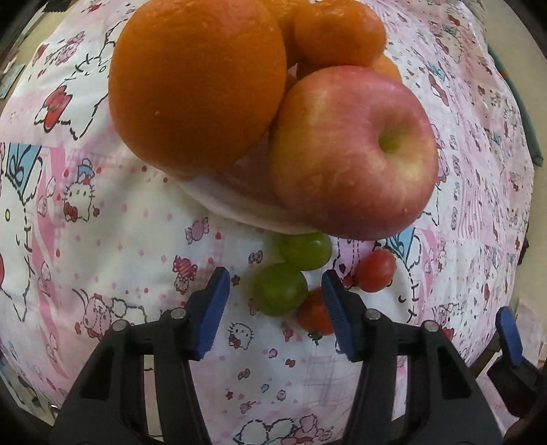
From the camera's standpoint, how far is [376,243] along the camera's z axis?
157mm

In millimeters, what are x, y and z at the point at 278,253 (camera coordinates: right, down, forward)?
(2, 21, 130)

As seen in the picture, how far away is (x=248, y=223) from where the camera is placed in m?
0.101

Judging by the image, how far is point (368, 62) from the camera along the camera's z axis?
2.69 inches

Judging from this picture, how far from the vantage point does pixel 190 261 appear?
11.3 cm

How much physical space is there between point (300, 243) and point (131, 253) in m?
0.098

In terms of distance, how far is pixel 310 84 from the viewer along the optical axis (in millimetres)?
64

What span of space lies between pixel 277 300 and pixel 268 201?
0.053 meters

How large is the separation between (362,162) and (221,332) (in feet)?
0.385

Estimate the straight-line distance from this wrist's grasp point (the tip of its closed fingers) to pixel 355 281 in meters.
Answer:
0.064

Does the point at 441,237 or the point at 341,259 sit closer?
the point at 341,259

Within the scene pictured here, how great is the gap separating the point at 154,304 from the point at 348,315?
0.103 metres

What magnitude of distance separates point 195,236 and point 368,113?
10.5 centimetres

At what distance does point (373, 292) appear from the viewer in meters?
0.139

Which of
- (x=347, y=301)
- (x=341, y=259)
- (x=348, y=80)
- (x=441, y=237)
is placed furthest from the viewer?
(x=441, y=237)

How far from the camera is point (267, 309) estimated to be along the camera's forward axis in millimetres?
111

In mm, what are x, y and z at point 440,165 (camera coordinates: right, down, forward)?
(207, -67, 196)

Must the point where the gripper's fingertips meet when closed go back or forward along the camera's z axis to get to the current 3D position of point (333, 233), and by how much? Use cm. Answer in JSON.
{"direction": "back", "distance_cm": 4.8}

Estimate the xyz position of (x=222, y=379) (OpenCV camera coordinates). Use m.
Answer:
(-0.035, 0.105, 0.106)

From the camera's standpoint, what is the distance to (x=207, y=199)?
94 millimetres

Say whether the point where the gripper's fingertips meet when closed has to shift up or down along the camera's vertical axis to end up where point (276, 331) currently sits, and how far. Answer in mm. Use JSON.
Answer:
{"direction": "down", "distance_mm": 39}

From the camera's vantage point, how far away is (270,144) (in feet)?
0.254

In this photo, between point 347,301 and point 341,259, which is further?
point 341,259

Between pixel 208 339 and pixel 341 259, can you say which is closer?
pixel 208 339

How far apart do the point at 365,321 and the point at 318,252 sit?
55mm

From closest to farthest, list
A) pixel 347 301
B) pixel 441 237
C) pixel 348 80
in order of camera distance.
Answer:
pixel 348 80
pixel 347 301
pixel 441 237

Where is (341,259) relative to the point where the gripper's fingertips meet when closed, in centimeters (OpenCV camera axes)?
(4.9, -0.5, 1.6)
